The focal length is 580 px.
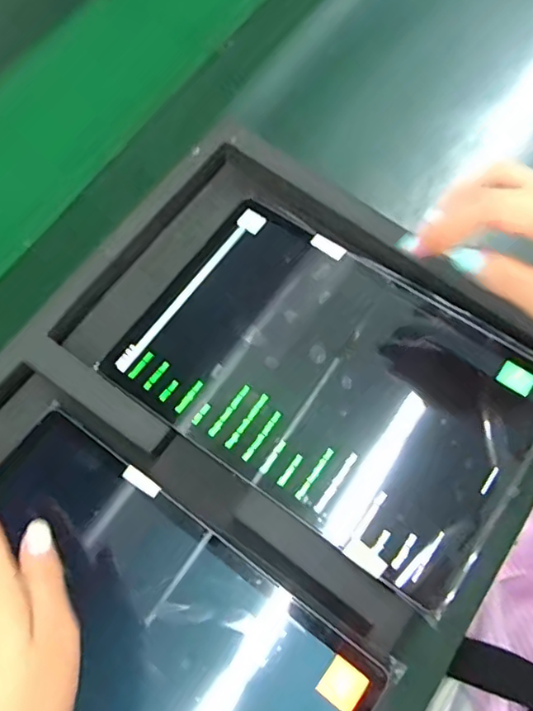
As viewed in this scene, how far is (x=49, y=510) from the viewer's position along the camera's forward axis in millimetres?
388

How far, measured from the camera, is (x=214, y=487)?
34.8 centimetres

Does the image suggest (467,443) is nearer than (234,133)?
Yes

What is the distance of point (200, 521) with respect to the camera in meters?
0.342

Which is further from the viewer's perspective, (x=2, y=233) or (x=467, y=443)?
(x=2, y=233)

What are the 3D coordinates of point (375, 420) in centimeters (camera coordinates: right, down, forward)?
(6.8, 4.0, 35.7)

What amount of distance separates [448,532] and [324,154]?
0.305 meters

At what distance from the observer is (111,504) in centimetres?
40.4

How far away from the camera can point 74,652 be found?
0.262m

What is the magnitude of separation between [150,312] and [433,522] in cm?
22.3

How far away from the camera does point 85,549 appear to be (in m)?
0.383

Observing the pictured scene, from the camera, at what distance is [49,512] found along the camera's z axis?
387 mm

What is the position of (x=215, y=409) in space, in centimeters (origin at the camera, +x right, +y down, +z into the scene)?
(-3.2, 3.4, 36.8)

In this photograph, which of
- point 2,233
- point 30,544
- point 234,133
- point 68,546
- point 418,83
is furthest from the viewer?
point 2,233

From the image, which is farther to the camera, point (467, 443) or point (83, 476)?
point (83, 476)

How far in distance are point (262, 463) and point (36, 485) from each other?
0.158 metres

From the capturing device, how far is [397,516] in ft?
1.101

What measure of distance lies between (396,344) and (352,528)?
0.390ft

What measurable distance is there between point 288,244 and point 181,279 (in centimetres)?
7.9

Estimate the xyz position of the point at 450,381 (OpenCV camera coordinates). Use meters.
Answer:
(0.115, 0.016, 0.362)

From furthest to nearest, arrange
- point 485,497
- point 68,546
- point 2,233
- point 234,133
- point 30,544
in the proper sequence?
point 2,233 → point 234,133 → point 68,546 → point 485,497 → point 30,544

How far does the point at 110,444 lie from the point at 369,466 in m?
0.160

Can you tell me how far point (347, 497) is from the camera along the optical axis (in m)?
0.341
